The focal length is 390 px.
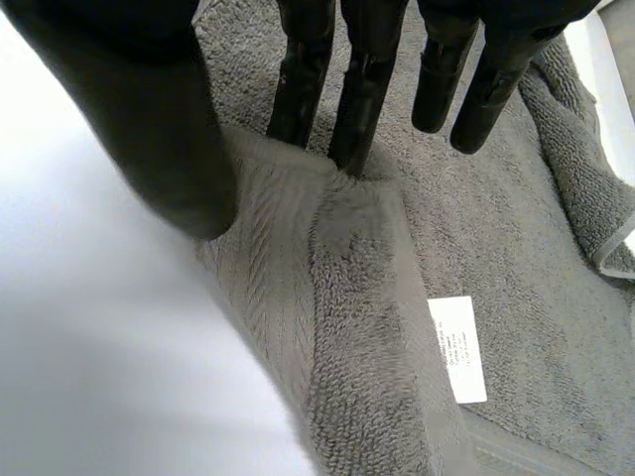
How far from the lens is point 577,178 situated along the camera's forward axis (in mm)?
310

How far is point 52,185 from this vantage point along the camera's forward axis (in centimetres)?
13.6

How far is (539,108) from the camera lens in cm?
33.2

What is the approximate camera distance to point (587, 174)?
0.307 metres

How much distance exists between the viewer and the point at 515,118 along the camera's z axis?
32.1 centimetres

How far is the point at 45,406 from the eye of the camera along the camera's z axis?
0.120 metres

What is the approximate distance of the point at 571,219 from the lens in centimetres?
31.7

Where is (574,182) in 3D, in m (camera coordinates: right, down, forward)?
(0.210, -0.042, 0.311)

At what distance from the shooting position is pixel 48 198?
13.5 cm

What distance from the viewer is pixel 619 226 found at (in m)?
0.294
